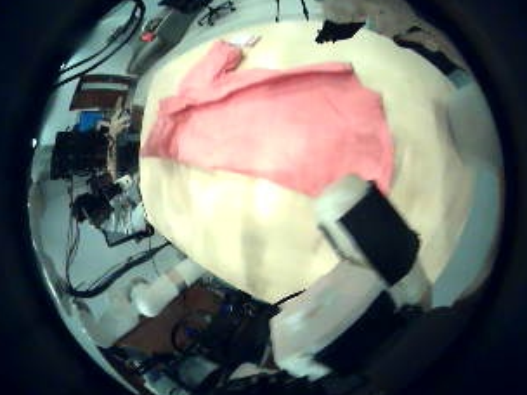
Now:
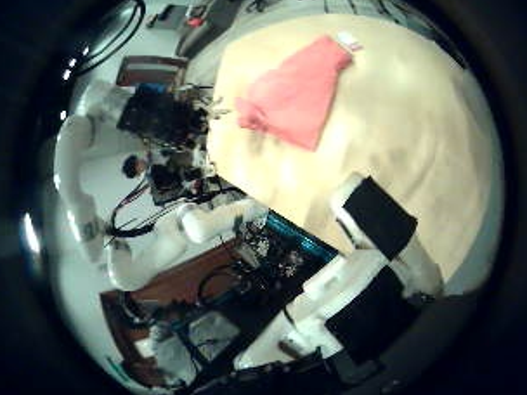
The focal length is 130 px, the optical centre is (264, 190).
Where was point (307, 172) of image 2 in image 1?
[234, 245]
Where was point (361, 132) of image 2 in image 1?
[287, 207]
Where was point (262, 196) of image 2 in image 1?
[199, 260]
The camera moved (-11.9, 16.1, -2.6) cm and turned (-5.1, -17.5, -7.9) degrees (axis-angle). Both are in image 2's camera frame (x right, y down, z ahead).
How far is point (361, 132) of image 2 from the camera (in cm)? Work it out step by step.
Same point in image 1: (287, 207)
Lens distortion: too large to triangulate
Depth ≈ 25.0 cm
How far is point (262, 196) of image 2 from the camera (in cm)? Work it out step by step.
Same point in image 1: (199, 260)
Lens distortion: too large to triangulate
Depth ≈ 50.5 cm
